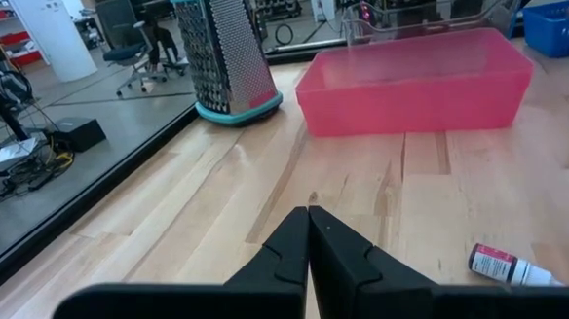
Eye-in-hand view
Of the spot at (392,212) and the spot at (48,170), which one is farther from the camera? The spot at (48,170).
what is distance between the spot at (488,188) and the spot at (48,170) 11.0 ft.
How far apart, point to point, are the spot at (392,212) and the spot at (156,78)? 15.4 ft.
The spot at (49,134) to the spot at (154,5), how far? 6.0 ft.
